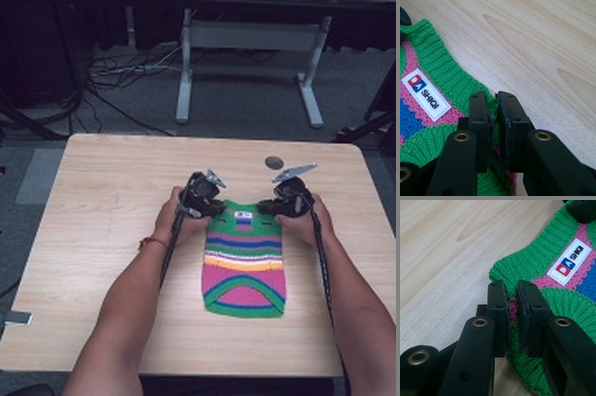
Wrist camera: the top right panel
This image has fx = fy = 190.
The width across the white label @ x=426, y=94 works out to 0.013 metres.
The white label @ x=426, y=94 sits 0.106 metres from the camera.
